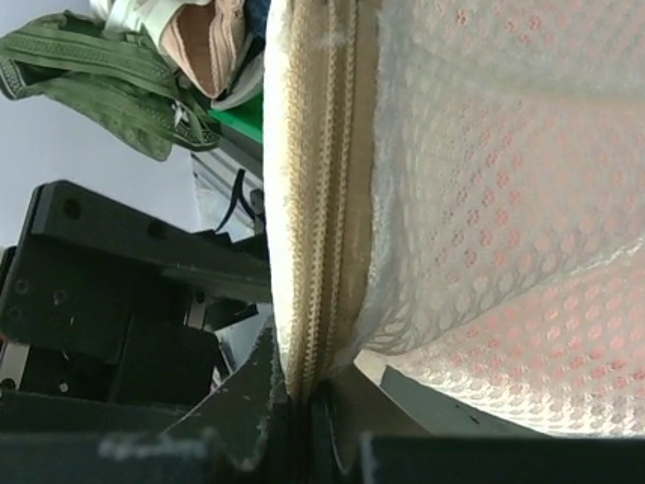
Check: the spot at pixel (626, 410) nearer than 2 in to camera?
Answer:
No
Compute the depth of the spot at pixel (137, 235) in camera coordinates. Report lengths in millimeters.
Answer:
Approximately 213 mm
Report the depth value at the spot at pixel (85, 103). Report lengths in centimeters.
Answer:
Approximately 53.6 cm
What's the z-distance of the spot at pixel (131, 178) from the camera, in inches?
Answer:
Approximately 30.9 in
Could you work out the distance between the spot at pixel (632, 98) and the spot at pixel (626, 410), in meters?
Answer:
Approximately 0.073 m
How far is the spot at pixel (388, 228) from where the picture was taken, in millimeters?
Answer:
Approximately 109 mm
